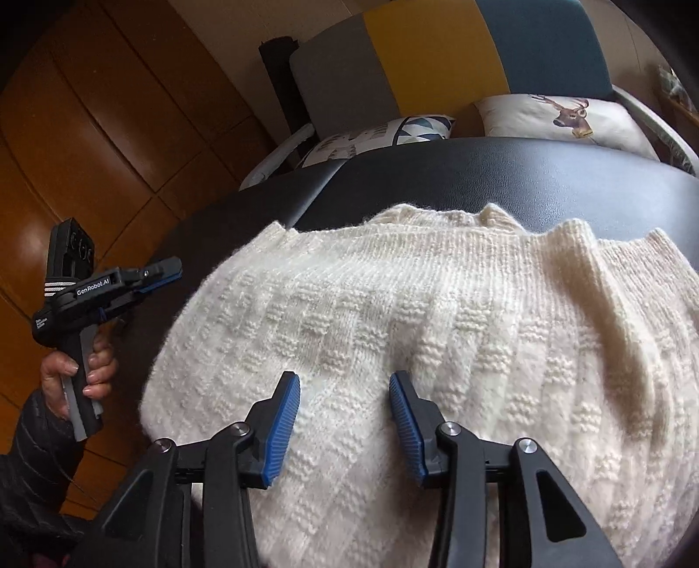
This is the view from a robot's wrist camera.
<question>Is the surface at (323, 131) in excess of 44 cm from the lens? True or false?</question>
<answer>True.</answer>
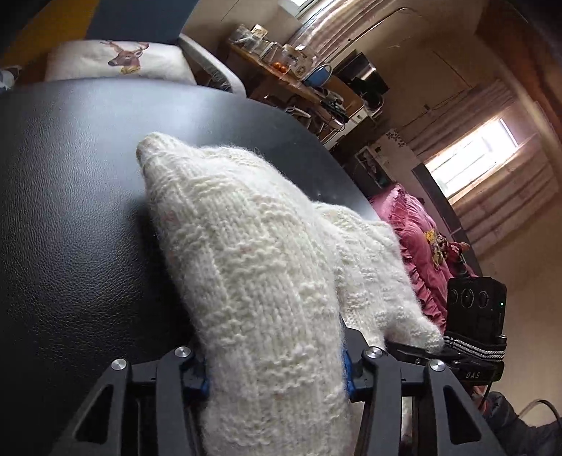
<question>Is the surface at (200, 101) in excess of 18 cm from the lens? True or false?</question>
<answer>True.</answer>
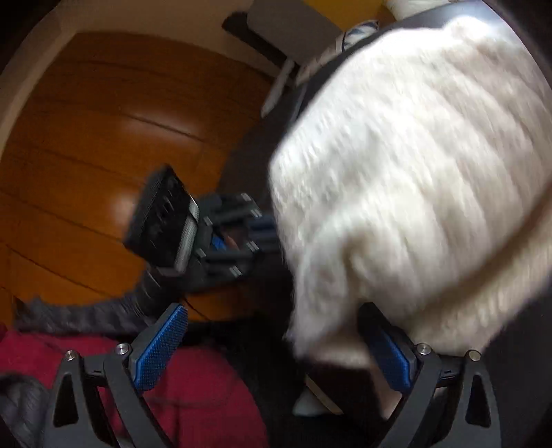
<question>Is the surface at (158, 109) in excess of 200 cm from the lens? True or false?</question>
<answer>False.</answer>
